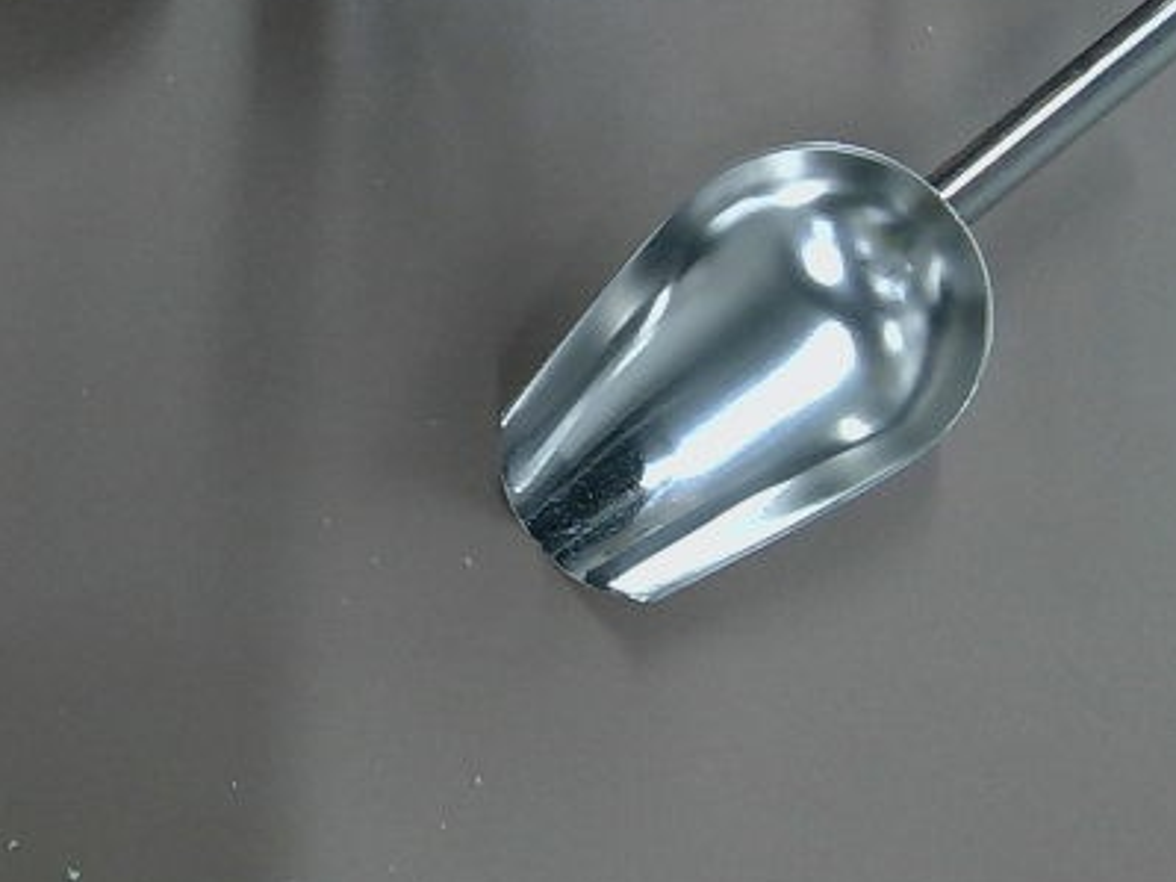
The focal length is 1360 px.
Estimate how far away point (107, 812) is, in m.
0.39
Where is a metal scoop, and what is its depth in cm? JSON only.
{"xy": [785, 346], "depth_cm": 39.6}
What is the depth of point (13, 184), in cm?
42.0
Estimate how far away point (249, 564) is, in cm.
40.3
